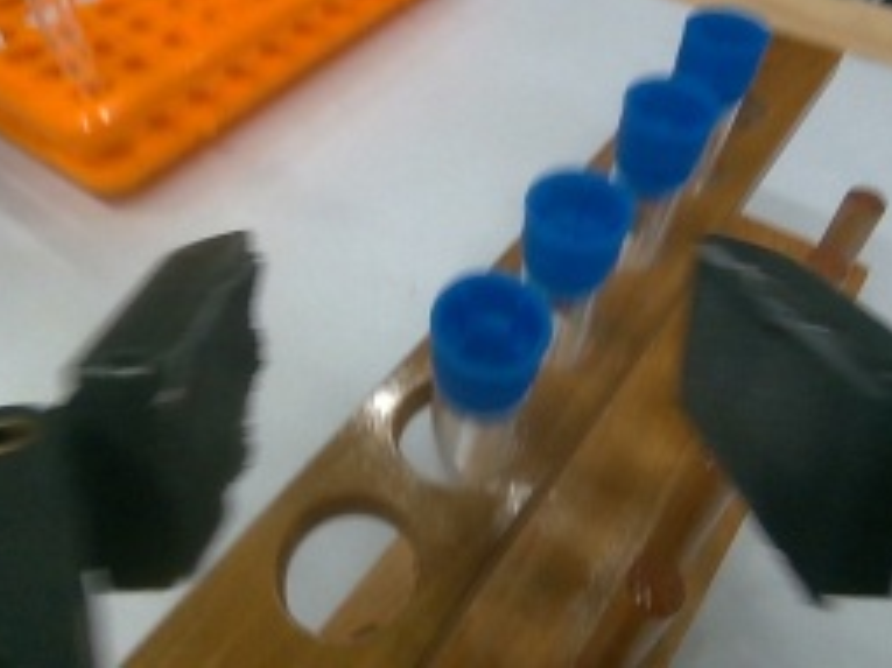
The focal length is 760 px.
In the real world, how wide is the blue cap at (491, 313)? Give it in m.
I'd say 0.015 meters.
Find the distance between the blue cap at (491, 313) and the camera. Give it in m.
I'd estimate 0.105 meters.
